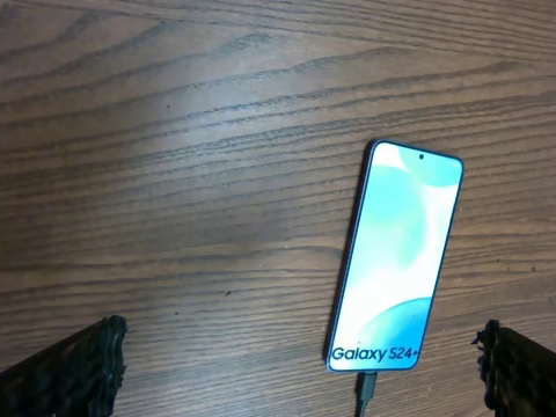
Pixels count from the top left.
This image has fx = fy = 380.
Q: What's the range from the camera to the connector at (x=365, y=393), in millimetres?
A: 266
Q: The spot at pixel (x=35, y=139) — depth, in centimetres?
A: 18.8
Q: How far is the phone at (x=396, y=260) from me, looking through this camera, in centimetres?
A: 24.8
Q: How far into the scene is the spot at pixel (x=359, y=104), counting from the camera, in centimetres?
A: 23.1
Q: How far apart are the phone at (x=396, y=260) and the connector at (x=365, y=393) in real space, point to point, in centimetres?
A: 10.1
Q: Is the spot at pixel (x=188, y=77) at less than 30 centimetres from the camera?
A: yes
